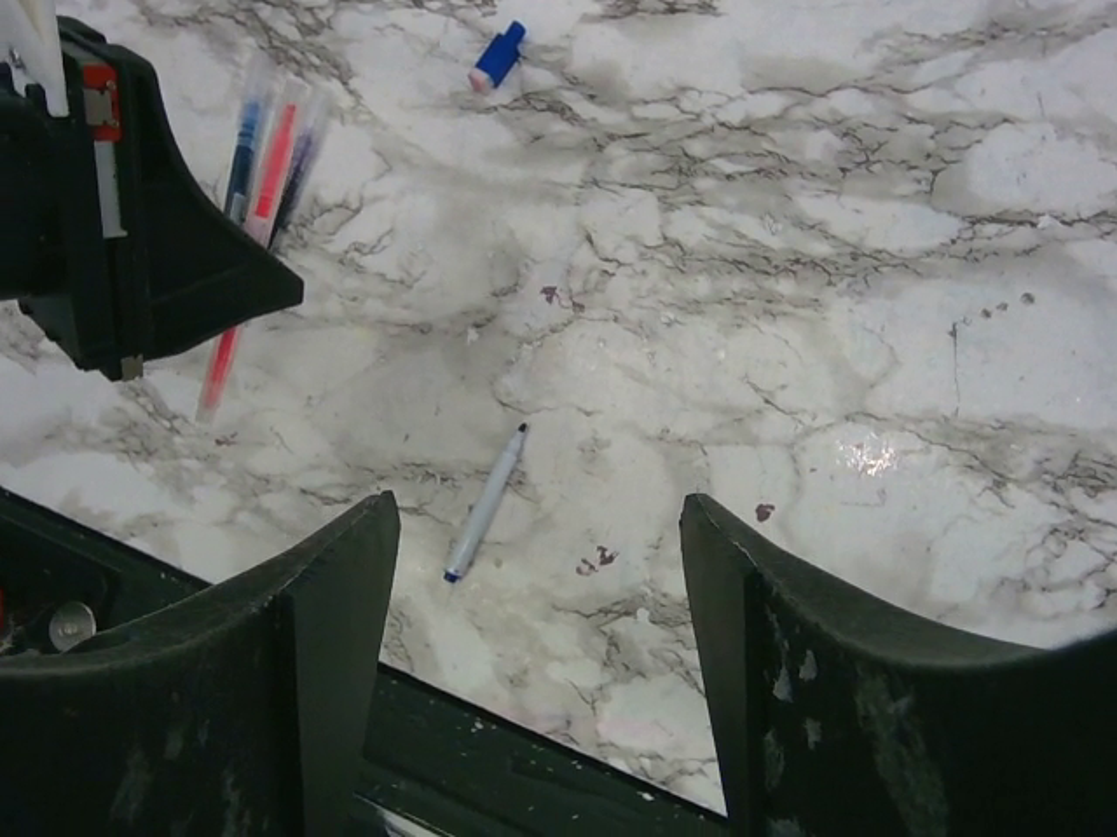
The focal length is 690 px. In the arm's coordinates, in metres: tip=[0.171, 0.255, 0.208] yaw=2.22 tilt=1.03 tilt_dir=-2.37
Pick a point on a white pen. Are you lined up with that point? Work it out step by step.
White pen: pixel (486, 506)
Going straight down, the gripper lands at: (634, 518)
Offset right in the image: about -0.074 m
Offset up in the image: about 0.007 m
Image right, in the arm's axes = (cos(yaw), sin(yaw)) = (cos(2.22), sin(2.22)) = (-0.605, 0.797)
Image up, in the arm's axes = (-sin(yaw), cos(yaw)) = (-0.797, -0.605)
Move = offset right * image right + offset up * image up = -0.074 * (-0.605, 0.797) + 0.007 * (-0.797, -0.605) = (0.039, -0.063) m
New position = tip + move = (0.171, 0.255) + (0.039, -0.063) = (0.210, 0.192) m
Distance to move = sqrt(0.039^2 + (-0.063)^2) = 0.074 m
Lined up (within 0.02 m)? 0.074 >= 0.02, so no
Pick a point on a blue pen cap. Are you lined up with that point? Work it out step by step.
Blue pen cap: pixel (498, 60)
Going straight down, the gripper lands at: (634, 518)
Offset right in the image: about -0.063 m
Offset up in the image: about 0.241 m
Image right, in the arm's axes = (cos(yaw), sin(yaw)) = (cos(2.22), sin(2.22)) = (-0.605, 0.797)
Image up, in the arm's axes = (-sin(yaw), cos(yaw)) = (-0.797, -0.605)
Move = offset right * image right + offset up * image up = -0.063 * (-0.605, 0.797) + 0.241 * (-0.797, -0.605) = (-0.154, -0.196) m
New position = tip + move = (0.171, 0.255) + (-0.154, -0.196) = (0.017, 0.059) m
Distance to move = sqrt((-0.154)^2 + (-0.196)^2) = 0.249 m
Lined up (within 0.02 m)? 0.249 >= 0.02, so no
